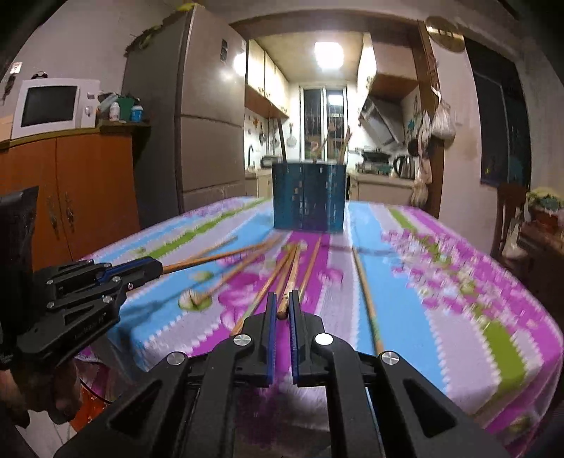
From the lens, the fridge at pixel (208,116) is about ninety centimetres away.
Comparing point (107,240) and point (263,357), the more distant object is point (107,240).
The fridge at pixel (208,116) lies at a distance from point (276,186) of about seventy-seven centimetres.
Relative to the camera, point (269,202) sits at a depth of seventy-six centimetres.
In terms of distance to the camera, between point (464,222) and point (276,186) the larger belongs to point (464,222).
The distance between the camera and point (435,181) comes out to one hundred fifteen centimetres.
